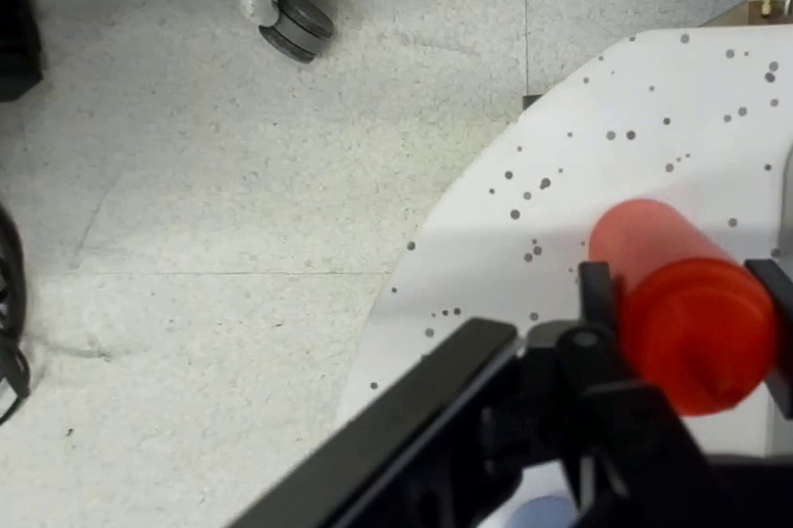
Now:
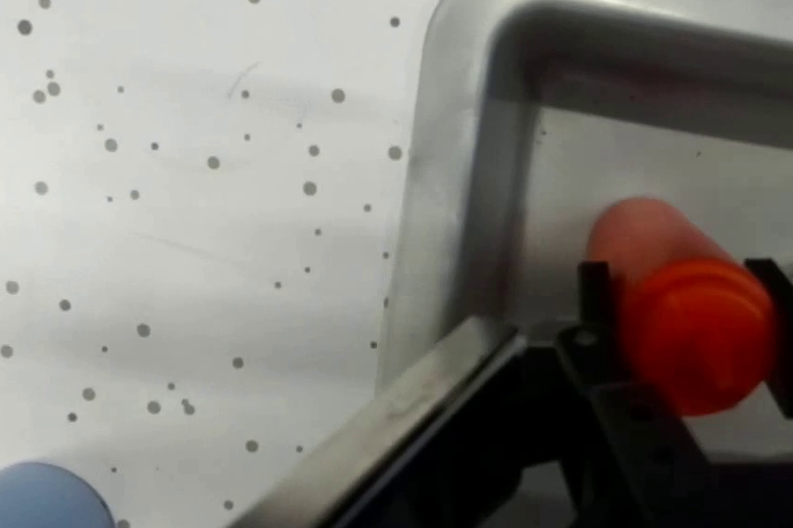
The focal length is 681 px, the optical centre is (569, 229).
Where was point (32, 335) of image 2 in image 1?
hidden
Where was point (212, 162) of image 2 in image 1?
hidden
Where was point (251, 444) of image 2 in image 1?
hidden
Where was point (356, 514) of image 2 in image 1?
on the gripper
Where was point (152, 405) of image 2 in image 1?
hidden
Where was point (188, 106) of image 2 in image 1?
hidden
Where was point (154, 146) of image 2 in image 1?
hidden
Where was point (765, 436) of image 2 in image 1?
out of view
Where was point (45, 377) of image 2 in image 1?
hidden
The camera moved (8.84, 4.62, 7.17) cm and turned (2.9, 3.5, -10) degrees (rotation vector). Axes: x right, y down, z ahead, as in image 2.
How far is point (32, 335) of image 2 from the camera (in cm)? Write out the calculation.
Match in image 1: hidden, so can't triangulate
Estimated depth: about 15.9 cm
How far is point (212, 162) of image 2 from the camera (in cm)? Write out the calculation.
Match in image 1: hidden, so can't triangulate
Estimated depth: about 15.3 cm
